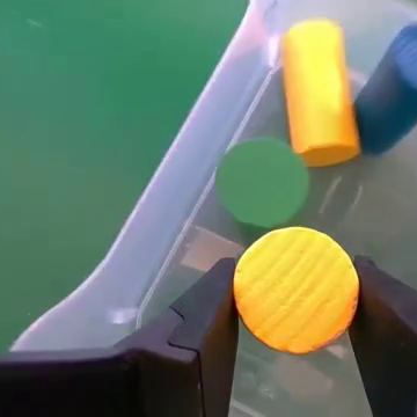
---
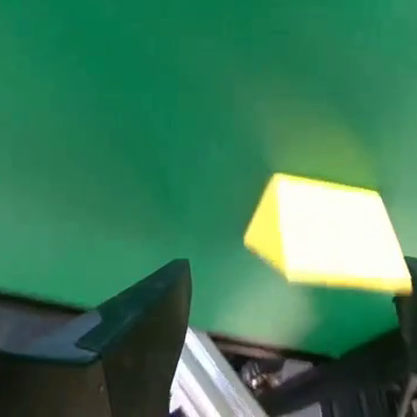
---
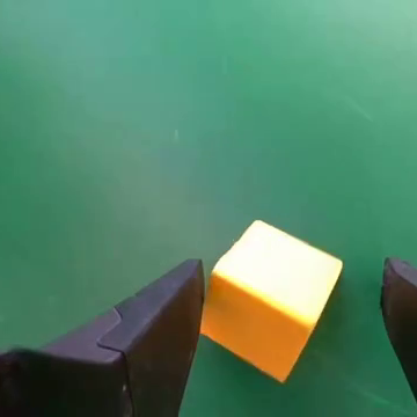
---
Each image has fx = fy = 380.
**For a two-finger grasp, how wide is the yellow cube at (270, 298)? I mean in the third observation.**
roughly 2.9 cm

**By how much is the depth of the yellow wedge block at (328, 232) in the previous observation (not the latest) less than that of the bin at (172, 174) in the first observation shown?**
9.6 cm

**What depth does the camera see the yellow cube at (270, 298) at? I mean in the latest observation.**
roughly 9.4 cm

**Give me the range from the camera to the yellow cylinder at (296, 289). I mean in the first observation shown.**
roughly 8.8 cm

